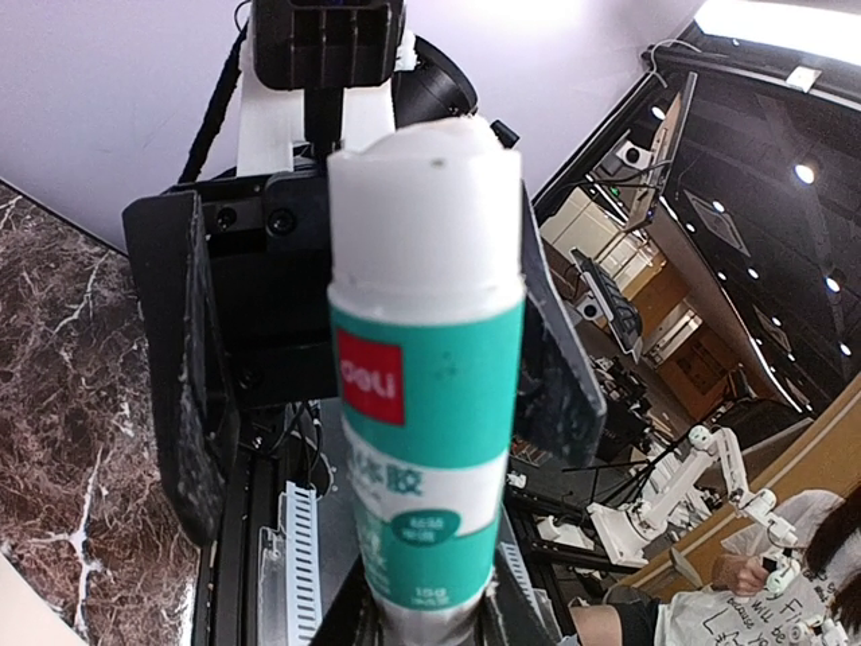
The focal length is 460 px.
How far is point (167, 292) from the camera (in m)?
0.080
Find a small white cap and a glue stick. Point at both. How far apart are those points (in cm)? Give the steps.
Small white cap: pixel (425, 205), depth ≈ 4.7 cm
Glue stick: pixel (425, 292), depth ≈ 5.0 cm
Offset across the image ≈ 0.9 cm
Depth offset = 5.0 − 4.7 = 0.3 cm
Total distance = √(offset across the image² + depth offset²) = √(0.9² + 0.3²) = 0.9 cm
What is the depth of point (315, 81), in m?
0.108
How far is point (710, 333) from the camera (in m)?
4.842
